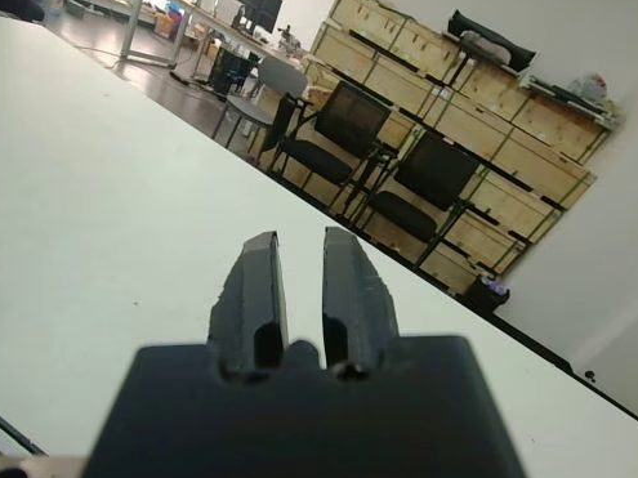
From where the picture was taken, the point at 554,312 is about 2.796 metres away.
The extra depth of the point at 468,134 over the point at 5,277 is 2.672 metres.
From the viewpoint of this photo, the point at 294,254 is 0.483 metres away.
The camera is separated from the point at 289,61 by 3.148 metres.
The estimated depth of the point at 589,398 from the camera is 0.559 metres.
